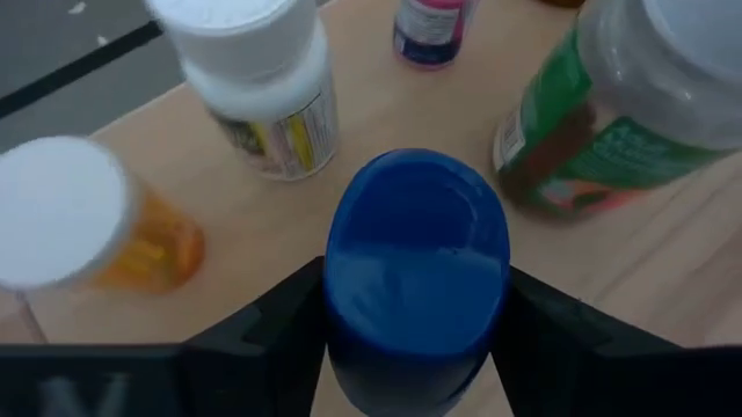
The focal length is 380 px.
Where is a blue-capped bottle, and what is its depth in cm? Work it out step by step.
Pixel: (415, 269)
Edges: (322, 282), (508, 282)
Size in the image = 508 - 322 = 186 px
Real size ≈ 3.8 cm
Depth = focal length × real size / size in the image = 380 × 3.8 / 186 = 7.8 cm
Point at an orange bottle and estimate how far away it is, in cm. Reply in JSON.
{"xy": [87, 226], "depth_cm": 10.3}
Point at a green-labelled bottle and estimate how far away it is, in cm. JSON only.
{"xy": [615, 110], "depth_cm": 10.6}
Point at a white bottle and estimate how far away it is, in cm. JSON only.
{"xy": [256, 85], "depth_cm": 11.4}
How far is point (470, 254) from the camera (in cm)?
8.0
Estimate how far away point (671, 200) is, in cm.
23.1
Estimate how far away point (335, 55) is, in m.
0.206
